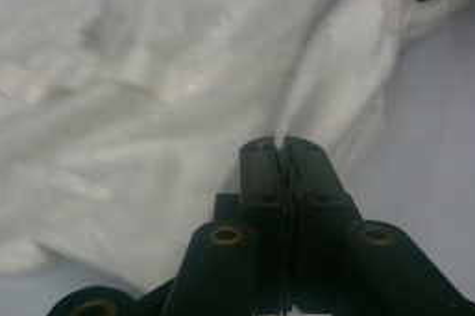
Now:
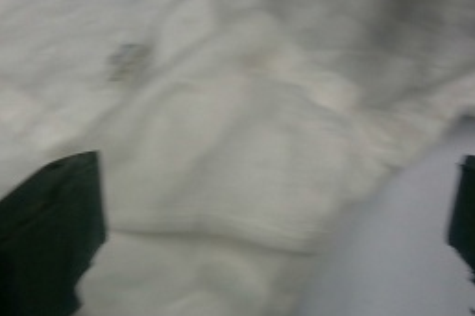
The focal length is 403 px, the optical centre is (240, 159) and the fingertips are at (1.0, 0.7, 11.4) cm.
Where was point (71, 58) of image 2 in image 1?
[50, 34]
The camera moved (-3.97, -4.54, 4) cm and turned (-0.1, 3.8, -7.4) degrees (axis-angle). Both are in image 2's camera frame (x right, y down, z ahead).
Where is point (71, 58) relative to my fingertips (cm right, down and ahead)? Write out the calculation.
Same point in image 1: (50, 34)
Lens distortion: small
Without the rotation = (50, 34) rotated by (0.1, -3.8, 7.4) degrees = (35, 3)
Shift in y = 3 − 58 = -55 px
Pixels from centre = 3 − 159 = -156 px
Depth = (focal length × move down − pixels from centre × move ahead) / shift = (403 × (-4.54) − (-156) × 4) / (-55) = (-1829.62 − (-624)) / (-55) = -1205.62 / (-55) = 21.9 cm
Right of the camera = (x − centre x) × depth / focal length = (71 − 240) × 21.9 / 403 = -9.2 cm
Down from the camera = (y − centre y) × depth / focal length = (58 − 159) × 21.9 / 403 = -5.5 cm
From the fingertips = (right, down, depth) − fingertips = (-9.2, -5.5, 21.9) − (1.0, 0.7, 11.4) = (-10.2, -6.2, 10.5) cm
Between the fingers? no
